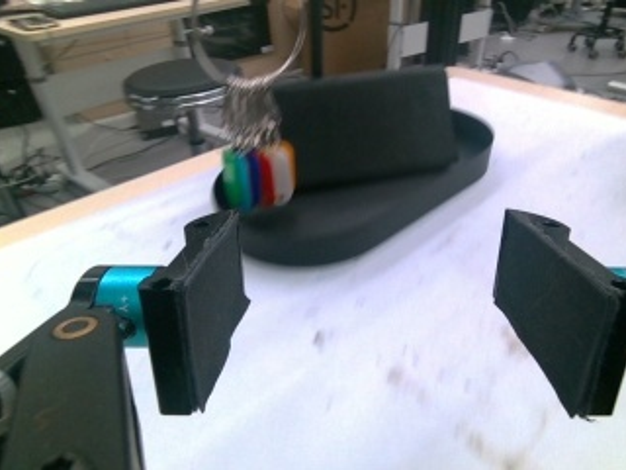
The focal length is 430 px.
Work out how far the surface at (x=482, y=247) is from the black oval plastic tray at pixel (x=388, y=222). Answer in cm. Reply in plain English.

7.4 centimetres or so.

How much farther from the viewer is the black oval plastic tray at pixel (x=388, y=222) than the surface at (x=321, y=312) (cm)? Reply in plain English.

4.6 centimetres.

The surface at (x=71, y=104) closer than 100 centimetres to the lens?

no

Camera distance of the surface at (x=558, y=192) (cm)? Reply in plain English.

Approximately 37.4 centimetres.

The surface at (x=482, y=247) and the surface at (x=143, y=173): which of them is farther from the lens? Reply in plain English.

The surface at (x=143, y=173) is farther.

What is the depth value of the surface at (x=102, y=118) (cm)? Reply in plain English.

Its depth is about 229.8 centimetres.

